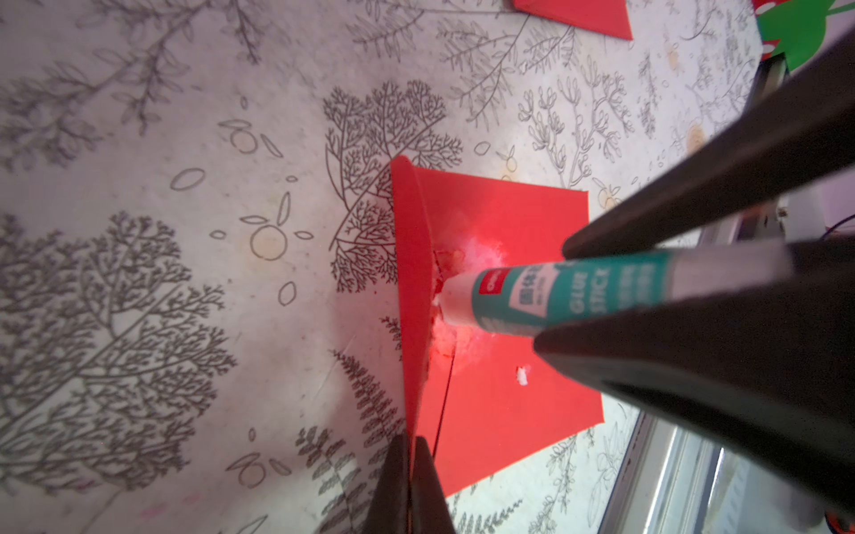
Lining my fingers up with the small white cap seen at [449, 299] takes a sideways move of 1 centimeter to the right.
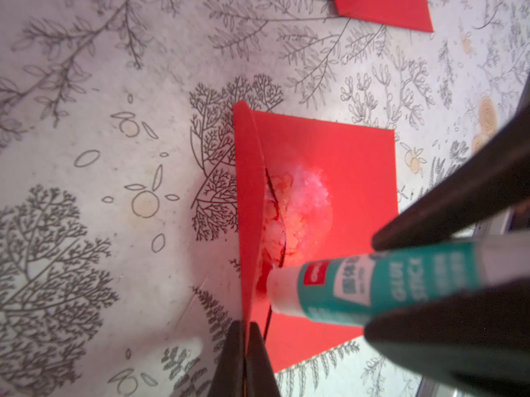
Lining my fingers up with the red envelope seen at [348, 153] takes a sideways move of 5 centimeters to the right.
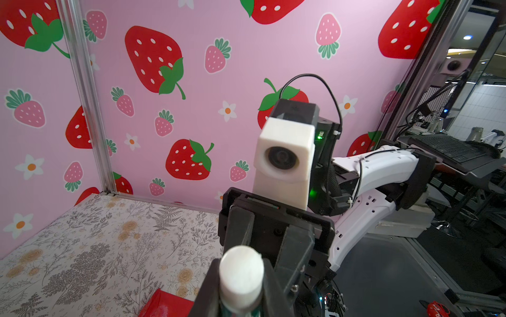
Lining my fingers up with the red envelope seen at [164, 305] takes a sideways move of 19 centimeters to the left.
